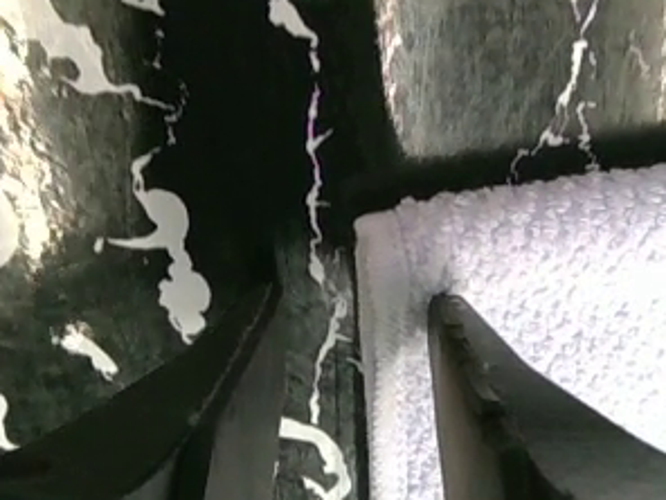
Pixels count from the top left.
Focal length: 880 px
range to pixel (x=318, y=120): 0.140 m.
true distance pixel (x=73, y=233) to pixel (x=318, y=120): 0.044 m.
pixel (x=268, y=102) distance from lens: 0.137 m.
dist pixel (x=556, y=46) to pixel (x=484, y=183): 0.026 m.
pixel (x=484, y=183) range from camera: 0.149 m.
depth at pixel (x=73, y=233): 0.144 m.
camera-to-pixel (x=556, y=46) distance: 0.139 m.
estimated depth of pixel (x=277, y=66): 0.134 m.
